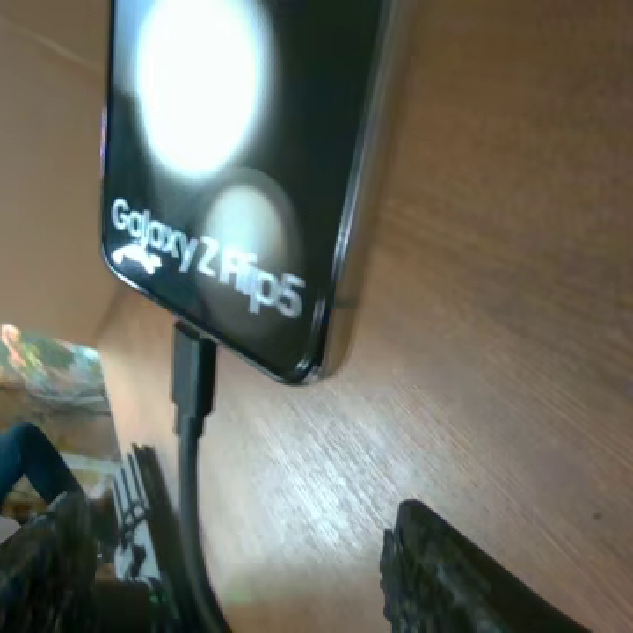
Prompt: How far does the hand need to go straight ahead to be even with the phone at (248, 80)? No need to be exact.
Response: 1 inch

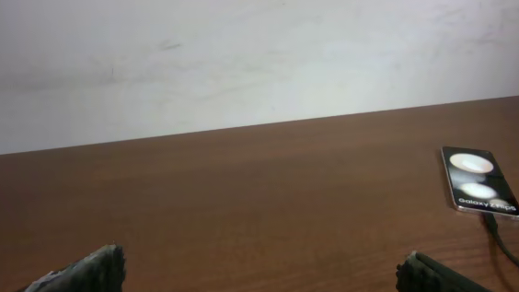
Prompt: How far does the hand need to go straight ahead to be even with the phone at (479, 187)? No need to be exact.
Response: 11 inches

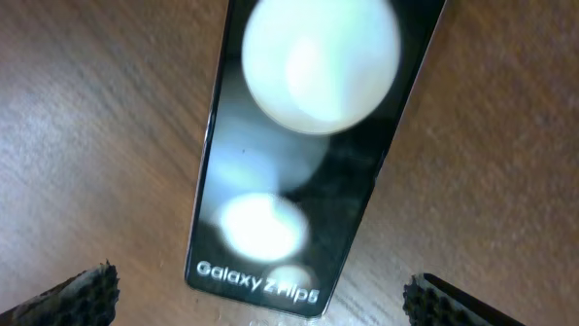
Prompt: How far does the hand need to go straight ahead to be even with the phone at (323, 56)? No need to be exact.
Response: 2 inches

